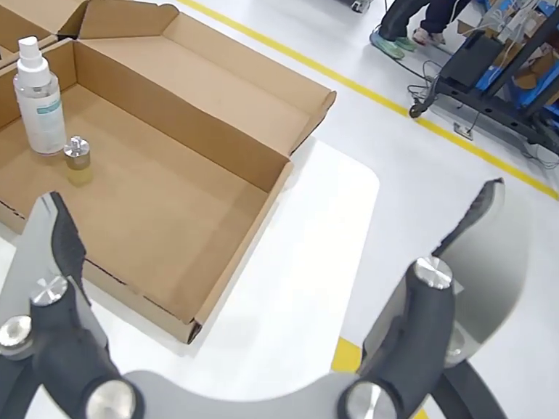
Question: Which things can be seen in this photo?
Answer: In view are an open cardboard box, a white spray bottle, a small silver-capped container, a white table, gripper fingers, a yellow floor line, a person's legs and shoes, and a dark wheeled stand with cables.

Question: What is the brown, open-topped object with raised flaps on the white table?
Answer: A cardboard box

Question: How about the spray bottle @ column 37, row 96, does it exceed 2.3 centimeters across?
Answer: yes

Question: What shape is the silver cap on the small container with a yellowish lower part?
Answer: The silver cap is round, like a short cylinder.

